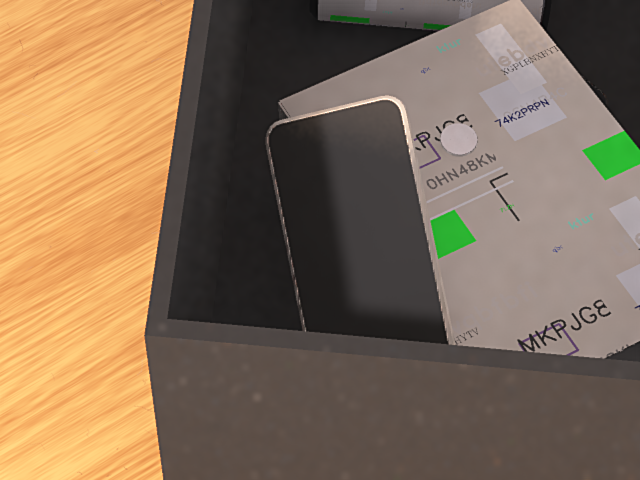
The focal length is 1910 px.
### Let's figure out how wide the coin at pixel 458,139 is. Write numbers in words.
Two centimetres

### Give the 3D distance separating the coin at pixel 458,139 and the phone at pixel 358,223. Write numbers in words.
Nine centimetres

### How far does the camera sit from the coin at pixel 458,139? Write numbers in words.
Ninety-eight centimetres

